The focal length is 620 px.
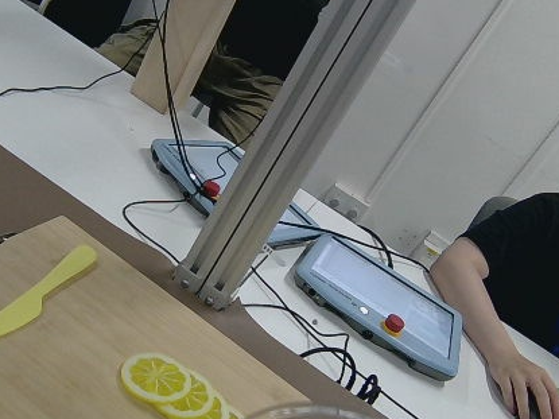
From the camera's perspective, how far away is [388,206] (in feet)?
8.51

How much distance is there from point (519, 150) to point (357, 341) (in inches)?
65.93

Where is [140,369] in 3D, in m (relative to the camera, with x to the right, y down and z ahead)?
(-0.115, 0.133, 0.510)

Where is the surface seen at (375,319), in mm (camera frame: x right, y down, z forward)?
(150, 173, 982)

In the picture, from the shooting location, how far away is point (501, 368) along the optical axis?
1.06 m

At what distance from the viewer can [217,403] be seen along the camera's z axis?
520 millimetres

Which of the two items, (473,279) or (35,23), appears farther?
(35,23)

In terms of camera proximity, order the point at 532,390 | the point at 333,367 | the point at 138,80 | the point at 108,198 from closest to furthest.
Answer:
1. the point at 333,367
2. the point at 108,198
3. the point at 532,390
4. the point at 138,80

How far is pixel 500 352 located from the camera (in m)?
1.09

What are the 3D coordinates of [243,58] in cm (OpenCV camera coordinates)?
(-9.7, -39.9, 164.8)

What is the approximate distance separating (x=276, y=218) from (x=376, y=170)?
1.99 metres

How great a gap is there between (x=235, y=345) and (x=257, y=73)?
1128 millimetres

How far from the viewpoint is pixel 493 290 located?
1377 mm

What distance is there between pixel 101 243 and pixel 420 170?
6.602ft

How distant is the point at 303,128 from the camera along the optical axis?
1.880 feet

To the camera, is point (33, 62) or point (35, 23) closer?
point (33, 62)

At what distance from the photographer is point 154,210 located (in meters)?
0.97

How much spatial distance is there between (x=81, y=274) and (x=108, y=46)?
1058 mm

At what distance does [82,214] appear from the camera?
26.91 inches

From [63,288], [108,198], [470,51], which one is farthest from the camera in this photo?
[470,51]

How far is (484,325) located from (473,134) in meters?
1.41

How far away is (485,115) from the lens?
236.9 centimetres

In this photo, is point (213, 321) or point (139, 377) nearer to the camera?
point (139, 377)
